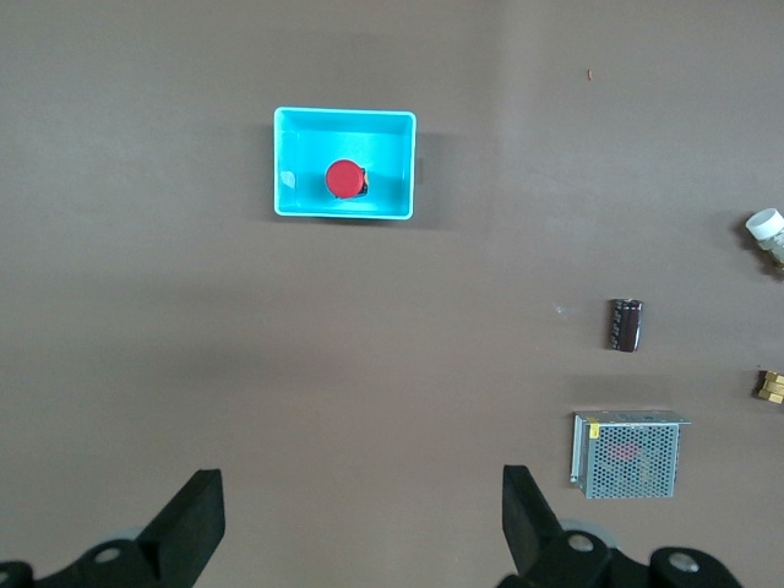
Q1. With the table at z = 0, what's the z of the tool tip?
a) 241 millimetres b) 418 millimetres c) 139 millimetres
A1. b

